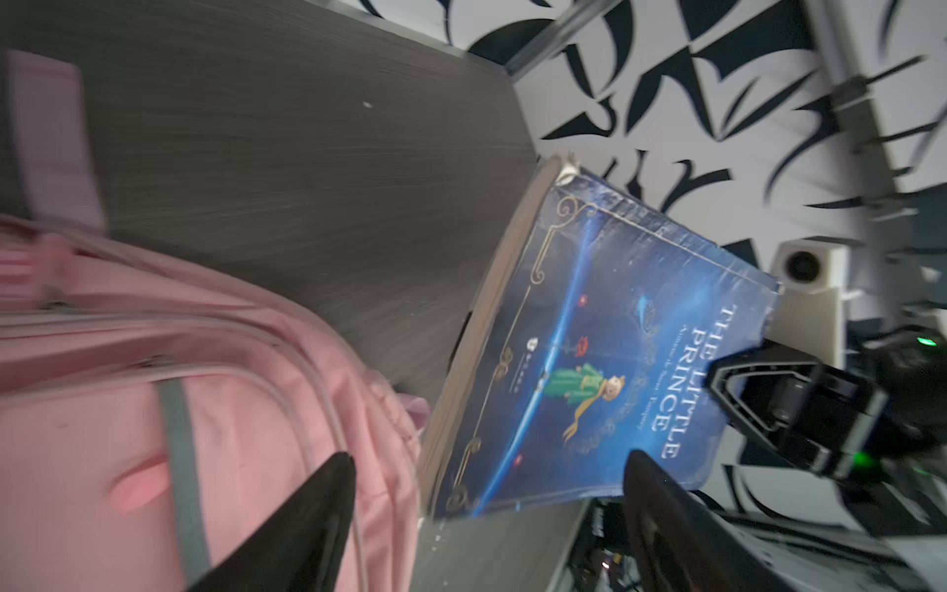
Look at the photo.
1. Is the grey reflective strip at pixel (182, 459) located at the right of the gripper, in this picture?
No.
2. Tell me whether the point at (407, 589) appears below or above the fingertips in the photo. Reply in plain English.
The point at (407, 589) appears below the fingertips in the photo.
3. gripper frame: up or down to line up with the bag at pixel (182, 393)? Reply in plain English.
In the end effector's frame, the vertical direction toward the bag at pixel (182, 393) is down.
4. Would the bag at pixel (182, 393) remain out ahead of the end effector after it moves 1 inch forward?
Yes.
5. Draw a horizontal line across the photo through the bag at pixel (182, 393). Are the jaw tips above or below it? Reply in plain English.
The jaw tips appear below the bag at pixel (182, 393) in the photo.
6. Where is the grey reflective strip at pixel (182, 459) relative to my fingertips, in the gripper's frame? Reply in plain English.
It's 5 inches to the left, 2 inches down and 2 inches forward in the gripper's frame.
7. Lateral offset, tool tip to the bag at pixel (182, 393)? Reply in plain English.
It's 5 inches to the left.
